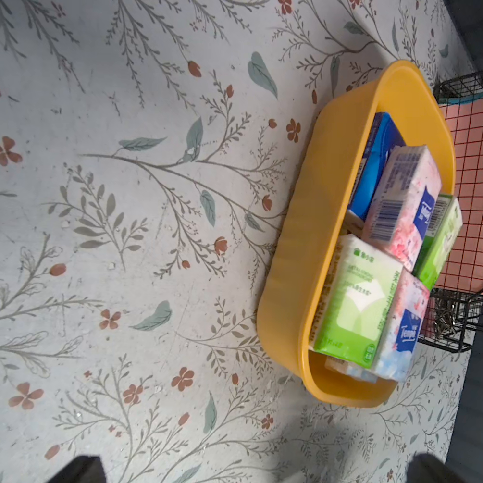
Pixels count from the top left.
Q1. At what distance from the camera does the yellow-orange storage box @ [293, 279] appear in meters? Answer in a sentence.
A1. The camera's distance to the yellow-orange storage box @ [293, 279] comes out to 0.23 metres.

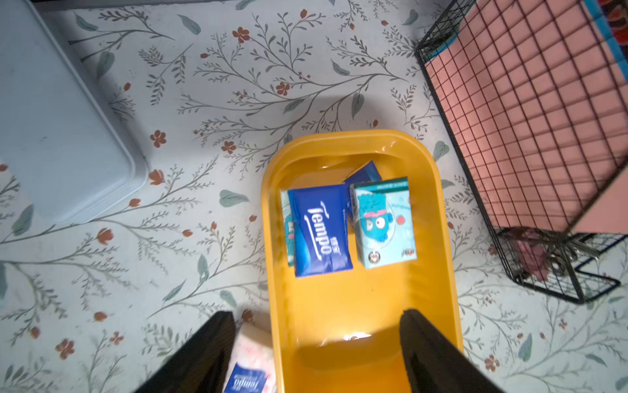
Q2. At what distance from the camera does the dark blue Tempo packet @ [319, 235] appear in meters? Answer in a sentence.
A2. The camera's distance to the dark blue Tempo packet @ [319, 235] comes out to 0.18 metres.

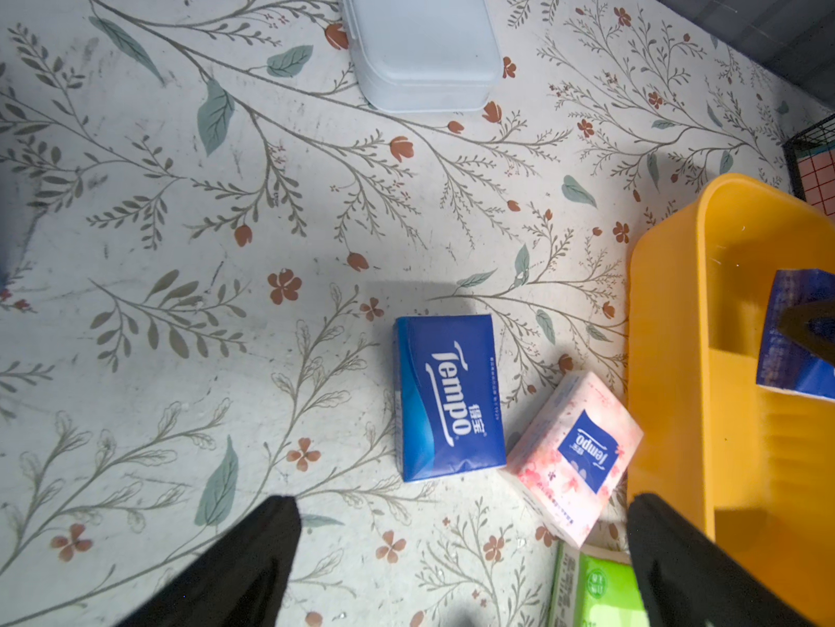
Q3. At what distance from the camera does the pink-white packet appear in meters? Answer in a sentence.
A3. The camera's distance to the pink-white packet comes out to 0.19 metres.

